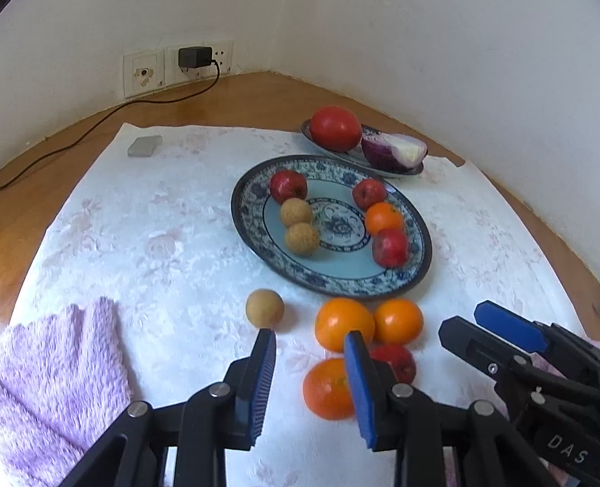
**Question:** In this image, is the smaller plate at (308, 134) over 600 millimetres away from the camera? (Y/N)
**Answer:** N.

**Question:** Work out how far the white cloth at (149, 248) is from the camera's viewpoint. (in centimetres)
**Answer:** 18.4 centimetres.

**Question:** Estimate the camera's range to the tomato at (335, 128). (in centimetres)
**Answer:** 30.7 centimetres.

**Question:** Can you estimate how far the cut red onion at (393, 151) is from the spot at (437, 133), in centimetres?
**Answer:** 33.7 centimetres.

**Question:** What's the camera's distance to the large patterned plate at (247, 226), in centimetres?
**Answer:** 20.1 centimetres.

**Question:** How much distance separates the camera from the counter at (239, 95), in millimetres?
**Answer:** 462 millimetres.

